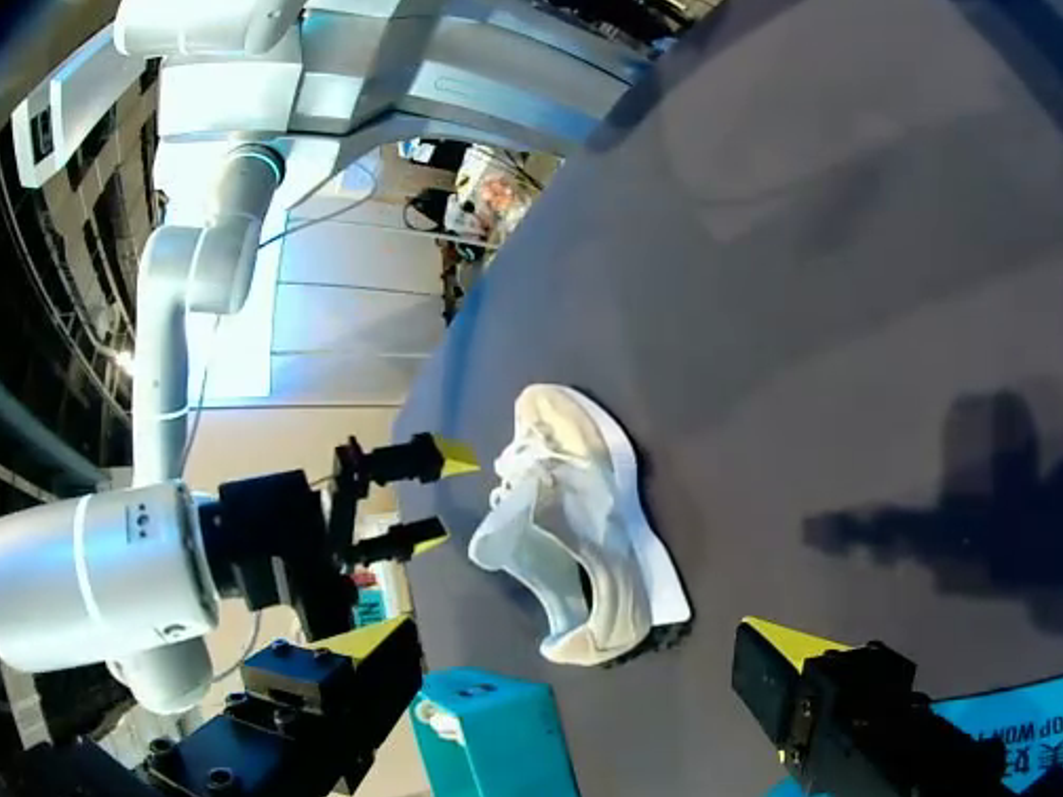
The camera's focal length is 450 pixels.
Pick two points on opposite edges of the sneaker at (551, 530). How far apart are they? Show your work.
Physical size ≈ 15.4 cm
Edge pixels: (471, 559), (640, 499)
Apparent size = √((640 - 471)² + (559 - 499)²) = 179 px
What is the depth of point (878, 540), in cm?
23.3
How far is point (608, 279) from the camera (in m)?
0.44
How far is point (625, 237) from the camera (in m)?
0.41
